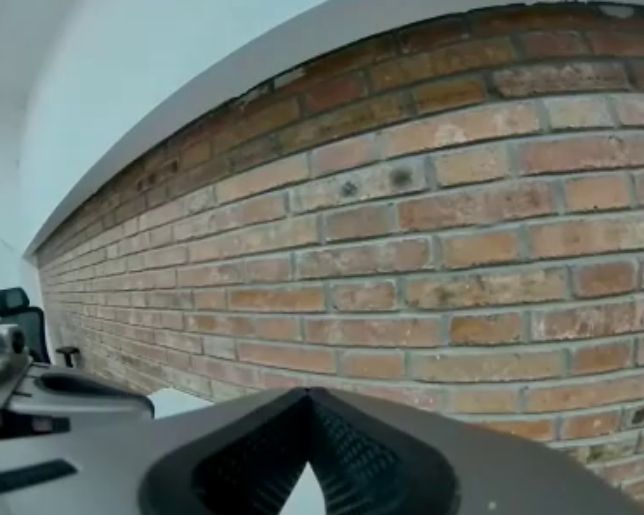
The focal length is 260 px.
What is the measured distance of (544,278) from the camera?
0.30 m

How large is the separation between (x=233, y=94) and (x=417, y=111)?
33.3 cm

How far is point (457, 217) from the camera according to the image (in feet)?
1.13

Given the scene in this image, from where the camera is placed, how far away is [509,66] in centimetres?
28.8

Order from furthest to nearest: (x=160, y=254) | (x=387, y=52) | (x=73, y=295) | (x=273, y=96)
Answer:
(x=73, y=295) > (x=160, y=254) > (x=273, y=96) > (x=387, y=52)

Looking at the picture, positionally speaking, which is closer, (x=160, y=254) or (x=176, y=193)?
(x=176, y=193)

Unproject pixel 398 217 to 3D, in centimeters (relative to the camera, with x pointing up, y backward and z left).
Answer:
(6.0, -38.2, -11.4)

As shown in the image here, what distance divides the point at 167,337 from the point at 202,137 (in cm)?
54.3

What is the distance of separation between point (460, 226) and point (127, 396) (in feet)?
1.37

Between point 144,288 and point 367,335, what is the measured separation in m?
0.67

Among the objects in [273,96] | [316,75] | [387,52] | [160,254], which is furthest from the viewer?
[160,254]

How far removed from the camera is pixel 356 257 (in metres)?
0.41

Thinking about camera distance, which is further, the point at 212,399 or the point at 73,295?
the point at 73,295

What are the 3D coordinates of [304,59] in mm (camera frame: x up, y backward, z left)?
(324, -373, 27)

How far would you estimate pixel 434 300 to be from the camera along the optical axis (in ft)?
1.20

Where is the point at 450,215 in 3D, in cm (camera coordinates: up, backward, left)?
(6.0, -34.9, -18.2)

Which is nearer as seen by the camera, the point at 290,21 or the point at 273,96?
the point at 290,21

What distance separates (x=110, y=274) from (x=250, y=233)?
73.1cm

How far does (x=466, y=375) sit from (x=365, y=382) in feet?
0.54

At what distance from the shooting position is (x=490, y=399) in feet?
1.09

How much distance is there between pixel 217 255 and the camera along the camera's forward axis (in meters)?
0.55

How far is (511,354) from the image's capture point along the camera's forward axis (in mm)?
319

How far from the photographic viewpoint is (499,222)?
321 millimetres
